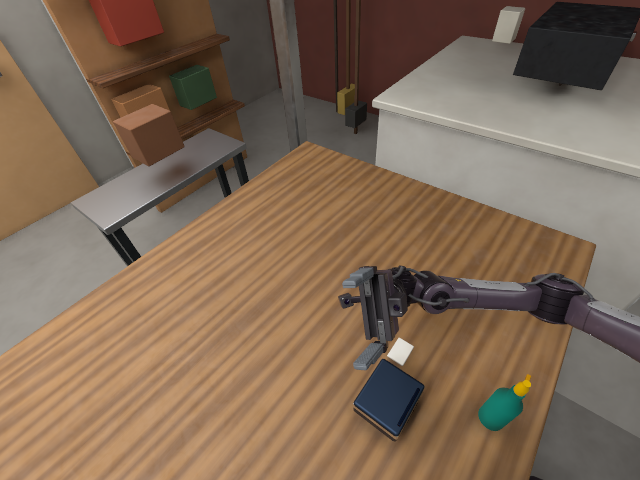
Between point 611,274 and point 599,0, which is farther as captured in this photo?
point 599,0

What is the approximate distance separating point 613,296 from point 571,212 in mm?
564

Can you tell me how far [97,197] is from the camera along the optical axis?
1695mm

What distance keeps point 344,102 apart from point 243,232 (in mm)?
2512

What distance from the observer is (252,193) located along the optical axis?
4.909ft

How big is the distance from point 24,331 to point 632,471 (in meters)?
3.253

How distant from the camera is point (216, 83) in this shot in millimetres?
2673

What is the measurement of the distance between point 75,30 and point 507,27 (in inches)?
103.08

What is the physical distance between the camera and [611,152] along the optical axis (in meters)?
1.434

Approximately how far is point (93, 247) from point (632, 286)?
3442 millimetres

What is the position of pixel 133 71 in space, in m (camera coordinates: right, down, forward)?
(-1.148, -1.037, 2.034)

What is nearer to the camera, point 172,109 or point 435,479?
point 435,479

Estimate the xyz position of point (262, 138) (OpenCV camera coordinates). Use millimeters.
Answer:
(-613, -1082, 3523)

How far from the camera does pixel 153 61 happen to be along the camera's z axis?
2137mm

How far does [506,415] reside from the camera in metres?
0.718

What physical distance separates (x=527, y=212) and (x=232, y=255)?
1.573m

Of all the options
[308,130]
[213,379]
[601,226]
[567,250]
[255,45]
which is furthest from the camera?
[255,45]

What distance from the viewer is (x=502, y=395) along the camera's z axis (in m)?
0.722

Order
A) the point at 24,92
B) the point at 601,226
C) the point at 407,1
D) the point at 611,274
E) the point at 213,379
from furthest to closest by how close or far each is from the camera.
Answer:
1. the point at 407,1
2. the point at 24,92
3. the point at 611,274
4. the point at 601,226
5. the point at 213,379

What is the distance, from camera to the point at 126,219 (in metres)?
1.587

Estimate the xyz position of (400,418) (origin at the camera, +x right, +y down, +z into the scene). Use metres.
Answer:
(0.181, 0.401, 0.743)

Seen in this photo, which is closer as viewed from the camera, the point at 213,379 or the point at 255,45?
the point at 213,379

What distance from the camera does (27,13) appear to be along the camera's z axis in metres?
2.282
